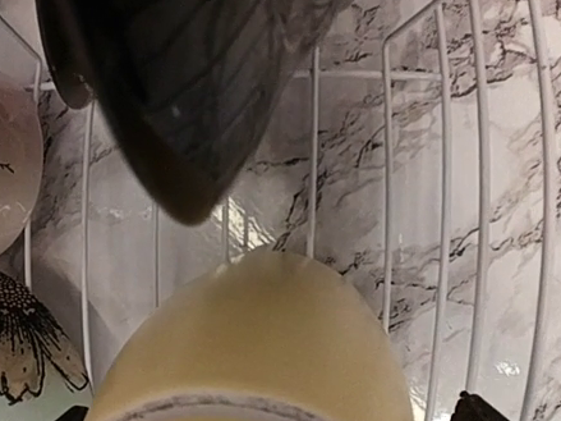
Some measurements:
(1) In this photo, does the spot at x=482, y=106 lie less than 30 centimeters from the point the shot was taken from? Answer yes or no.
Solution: yes
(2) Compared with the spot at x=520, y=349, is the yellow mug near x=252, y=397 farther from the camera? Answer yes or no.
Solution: no
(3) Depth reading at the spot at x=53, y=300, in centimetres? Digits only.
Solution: 19.3
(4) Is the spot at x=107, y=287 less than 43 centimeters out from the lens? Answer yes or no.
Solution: yes
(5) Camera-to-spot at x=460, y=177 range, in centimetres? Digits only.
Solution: 18.1
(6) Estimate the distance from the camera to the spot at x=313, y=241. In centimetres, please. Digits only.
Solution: 18.5
